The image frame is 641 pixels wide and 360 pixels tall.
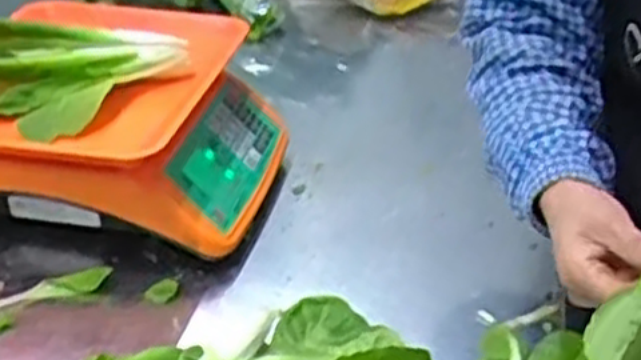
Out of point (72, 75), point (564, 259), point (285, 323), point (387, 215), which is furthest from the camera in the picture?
point (387, 215)

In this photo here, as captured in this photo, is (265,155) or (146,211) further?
(265,155)

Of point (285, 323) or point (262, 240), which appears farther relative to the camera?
point (262, 240)

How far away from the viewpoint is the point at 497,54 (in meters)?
0.736

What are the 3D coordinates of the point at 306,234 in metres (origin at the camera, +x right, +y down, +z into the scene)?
(-0.012, 0.049, 0.858)

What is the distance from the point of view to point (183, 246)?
2.520ft

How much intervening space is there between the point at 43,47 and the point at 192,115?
0.461 feet

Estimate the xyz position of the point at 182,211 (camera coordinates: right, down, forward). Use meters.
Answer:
(-0.108, 0.025, 0.757)

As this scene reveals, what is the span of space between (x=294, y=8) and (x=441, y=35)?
0.711 feet

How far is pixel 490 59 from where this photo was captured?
0.744 meters

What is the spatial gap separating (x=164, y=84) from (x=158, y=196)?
10.6 cm

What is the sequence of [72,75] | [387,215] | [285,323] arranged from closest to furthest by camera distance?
[285,323] < [72,75] < [387,215]

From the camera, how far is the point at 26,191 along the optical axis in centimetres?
77.3

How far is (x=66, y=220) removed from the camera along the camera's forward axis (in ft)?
2.652

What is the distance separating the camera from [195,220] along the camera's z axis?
30.07 inches

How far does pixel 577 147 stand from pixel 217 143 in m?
0.321

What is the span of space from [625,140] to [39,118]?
463 millimetres

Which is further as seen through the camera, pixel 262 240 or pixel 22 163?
pixel 262 240

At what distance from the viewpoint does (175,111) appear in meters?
0.768

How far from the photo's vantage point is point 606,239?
575 millimetres

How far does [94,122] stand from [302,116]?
0.937 meters

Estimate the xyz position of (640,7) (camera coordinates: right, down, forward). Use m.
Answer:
(0.233, -0.126, 0.691)

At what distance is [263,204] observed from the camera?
2.798 feet
